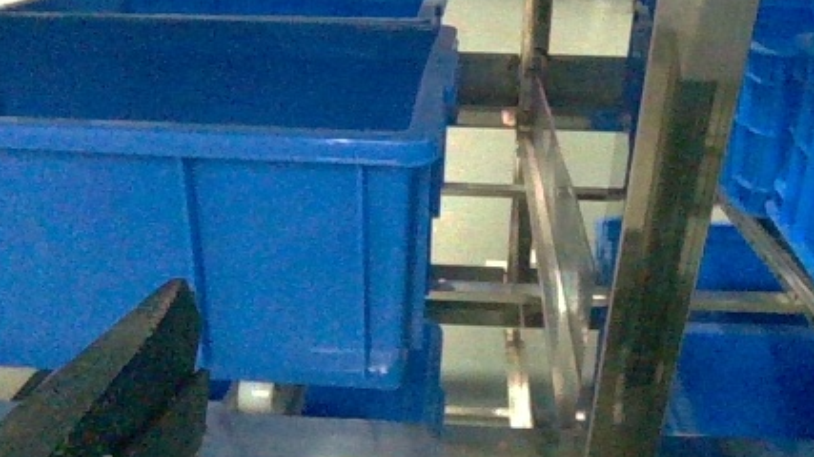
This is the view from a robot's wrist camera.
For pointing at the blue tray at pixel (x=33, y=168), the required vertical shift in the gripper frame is down.
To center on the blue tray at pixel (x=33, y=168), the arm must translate left.
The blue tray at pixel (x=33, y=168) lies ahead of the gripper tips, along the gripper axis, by 294 mm.
